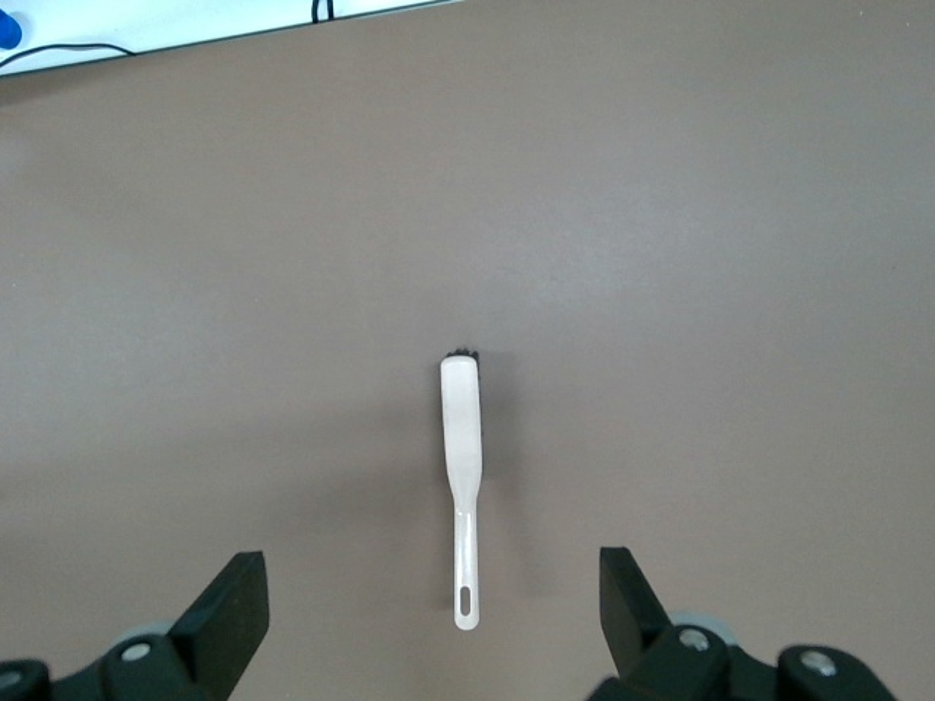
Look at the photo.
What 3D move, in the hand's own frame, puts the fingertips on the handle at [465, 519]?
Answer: right by 8 mm, then down by 165 mm, then forward by 416 mm
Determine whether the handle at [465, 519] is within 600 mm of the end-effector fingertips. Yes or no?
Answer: yes
